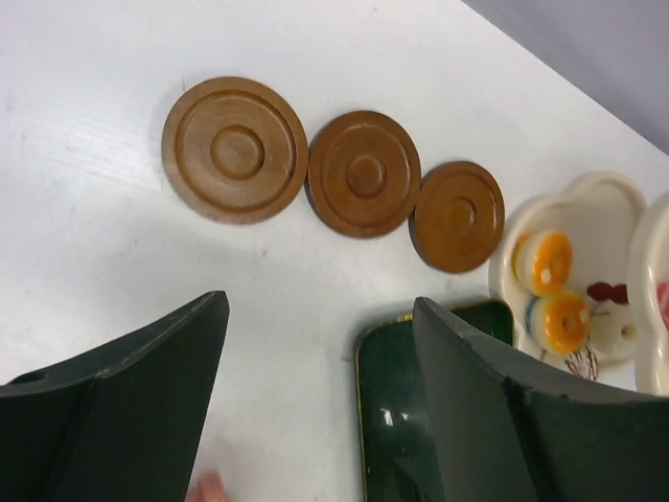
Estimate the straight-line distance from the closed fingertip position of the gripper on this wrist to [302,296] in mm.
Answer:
201

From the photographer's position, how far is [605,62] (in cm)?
43.4

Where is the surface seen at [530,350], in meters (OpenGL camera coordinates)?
(0.219, -0.105, -0.451)

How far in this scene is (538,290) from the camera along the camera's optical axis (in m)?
0.415

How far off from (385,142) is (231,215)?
14.5cm

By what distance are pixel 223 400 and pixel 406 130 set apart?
0.279m

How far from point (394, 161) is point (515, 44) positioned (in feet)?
0.620

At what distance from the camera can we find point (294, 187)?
0.323 metres

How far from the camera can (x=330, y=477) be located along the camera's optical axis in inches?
14.95

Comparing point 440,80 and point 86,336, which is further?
point 440,80

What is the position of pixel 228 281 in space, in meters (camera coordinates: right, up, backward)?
(-0.081, -0.020, -0.323)

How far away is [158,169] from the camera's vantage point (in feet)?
0.965

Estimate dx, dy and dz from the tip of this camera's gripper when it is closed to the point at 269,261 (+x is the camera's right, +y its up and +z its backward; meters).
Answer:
(-0.046, 0.012, -0.184)

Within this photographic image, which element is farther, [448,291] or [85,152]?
[448,291]

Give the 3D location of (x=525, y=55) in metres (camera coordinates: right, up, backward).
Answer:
(0.196, 0.203, -0.413)

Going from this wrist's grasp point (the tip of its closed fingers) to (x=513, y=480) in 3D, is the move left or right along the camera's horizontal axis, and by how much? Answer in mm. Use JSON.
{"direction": "right", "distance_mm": 36}

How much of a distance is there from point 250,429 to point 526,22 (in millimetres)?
472

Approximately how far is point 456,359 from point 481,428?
0.018 metres

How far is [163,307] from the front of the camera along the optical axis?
1.003 ft

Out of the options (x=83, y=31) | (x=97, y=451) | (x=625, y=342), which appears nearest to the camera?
(x=97, y=451)

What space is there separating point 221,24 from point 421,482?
454 mm

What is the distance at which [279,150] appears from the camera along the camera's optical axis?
12.51 inches

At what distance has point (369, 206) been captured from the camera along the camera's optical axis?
35.4cm

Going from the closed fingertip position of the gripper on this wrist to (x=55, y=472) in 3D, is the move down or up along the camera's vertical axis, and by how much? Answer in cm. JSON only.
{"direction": "down", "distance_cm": 1.6}

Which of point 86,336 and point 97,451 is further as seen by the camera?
point 86,336

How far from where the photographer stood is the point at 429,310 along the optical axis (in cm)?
12.5

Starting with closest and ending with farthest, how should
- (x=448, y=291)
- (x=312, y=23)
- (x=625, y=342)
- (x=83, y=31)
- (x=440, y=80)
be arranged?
(x=83, y=31) < (x=312, y=23) < (x=440, y=80) < (x=448, y=291) < (x=625, y=342)
